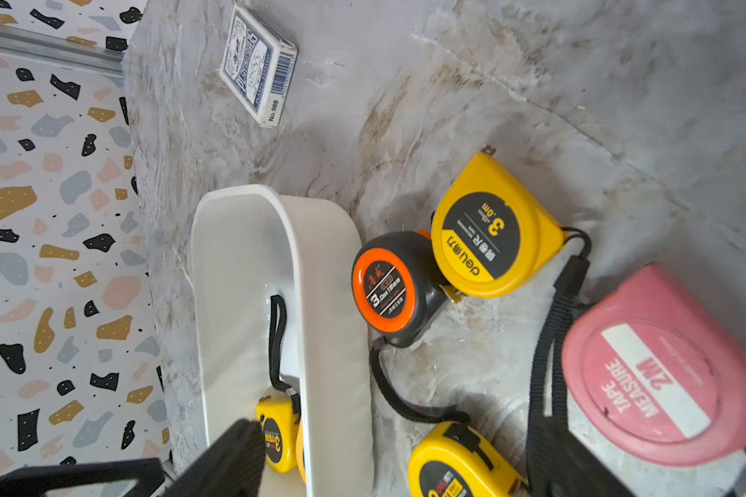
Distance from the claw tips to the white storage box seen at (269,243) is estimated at 0.273 m.
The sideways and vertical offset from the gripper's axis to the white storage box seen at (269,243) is 0.123 m left and 0.070 m down.
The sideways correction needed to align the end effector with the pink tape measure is 0.095 m right.
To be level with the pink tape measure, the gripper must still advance 0.029 m.
